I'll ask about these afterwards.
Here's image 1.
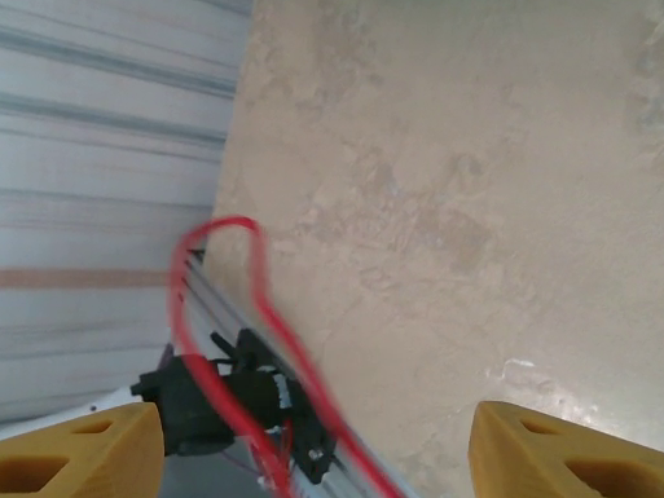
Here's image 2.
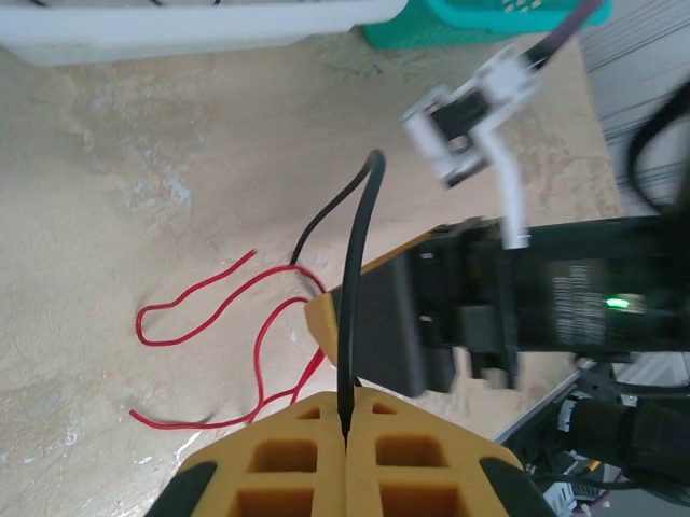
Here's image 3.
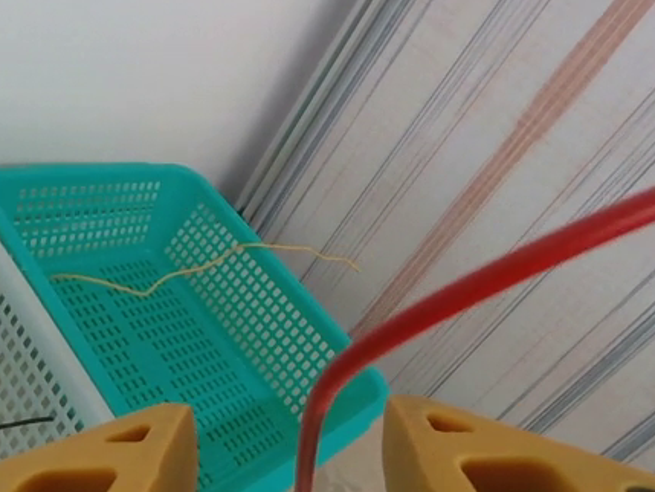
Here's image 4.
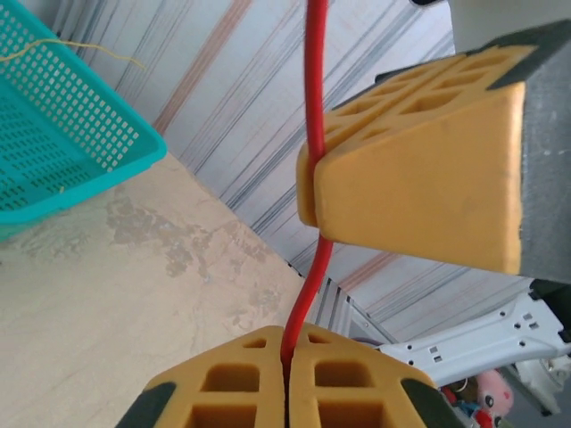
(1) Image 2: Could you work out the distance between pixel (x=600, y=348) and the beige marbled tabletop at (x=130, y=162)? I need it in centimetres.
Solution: 28.1
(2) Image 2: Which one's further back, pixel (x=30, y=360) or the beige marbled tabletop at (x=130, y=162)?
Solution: beige marbled tabletop at (x=130, y=162)
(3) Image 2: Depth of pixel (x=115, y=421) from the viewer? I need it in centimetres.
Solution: 25.6
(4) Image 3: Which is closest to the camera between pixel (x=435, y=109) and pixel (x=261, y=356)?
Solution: pixel (x=261, y=356)
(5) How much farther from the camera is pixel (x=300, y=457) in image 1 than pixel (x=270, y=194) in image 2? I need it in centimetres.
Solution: 19.1
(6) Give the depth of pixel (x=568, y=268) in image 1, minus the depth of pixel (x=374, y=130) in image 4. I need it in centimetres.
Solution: 24.3
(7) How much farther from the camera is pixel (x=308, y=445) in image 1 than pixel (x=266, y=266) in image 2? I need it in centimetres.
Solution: 18.9
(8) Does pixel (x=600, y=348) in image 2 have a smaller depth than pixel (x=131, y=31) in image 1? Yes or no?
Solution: yes
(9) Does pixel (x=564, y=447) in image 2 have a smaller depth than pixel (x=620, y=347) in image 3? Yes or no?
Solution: yes
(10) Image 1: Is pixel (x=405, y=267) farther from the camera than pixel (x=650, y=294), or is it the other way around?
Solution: pixel (x=405, y=267)
